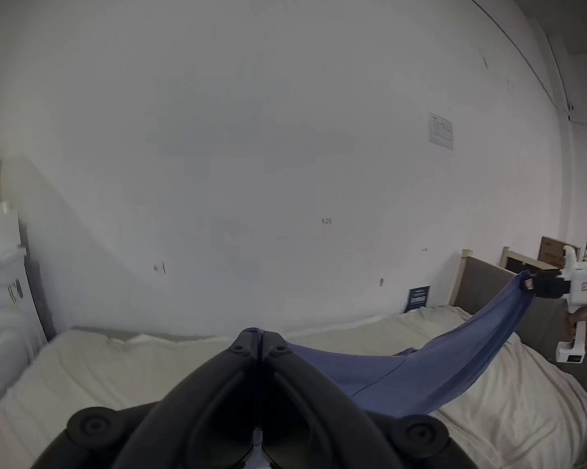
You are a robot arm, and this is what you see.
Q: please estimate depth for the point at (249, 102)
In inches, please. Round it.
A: Approximately 30 in
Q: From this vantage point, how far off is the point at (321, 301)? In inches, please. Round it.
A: Approximately 39 in
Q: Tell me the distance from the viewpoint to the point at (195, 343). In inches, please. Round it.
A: Approximately 29 in
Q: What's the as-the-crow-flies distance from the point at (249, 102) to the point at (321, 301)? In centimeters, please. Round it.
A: Approximately 86 cm
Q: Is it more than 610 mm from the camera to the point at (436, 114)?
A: Yep
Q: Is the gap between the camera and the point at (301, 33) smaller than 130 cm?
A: Yep
